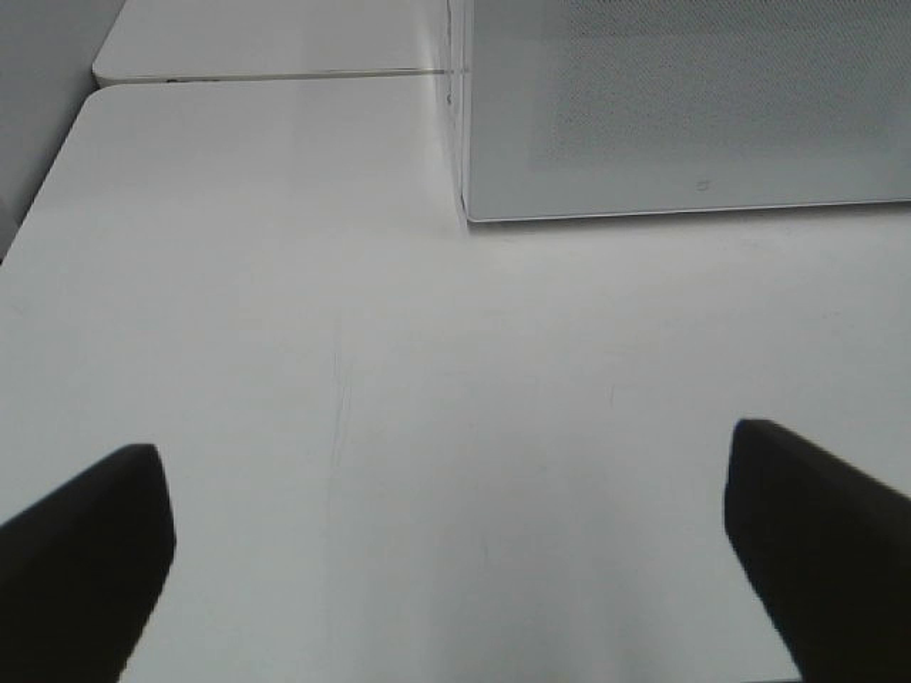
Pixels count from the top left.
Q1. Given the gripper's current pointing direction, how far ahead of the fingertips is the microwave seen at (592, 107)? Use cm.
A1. about 36.1 cm

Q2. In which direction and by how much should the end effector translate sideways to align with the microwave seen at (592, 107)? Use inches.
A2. 3.7 in right

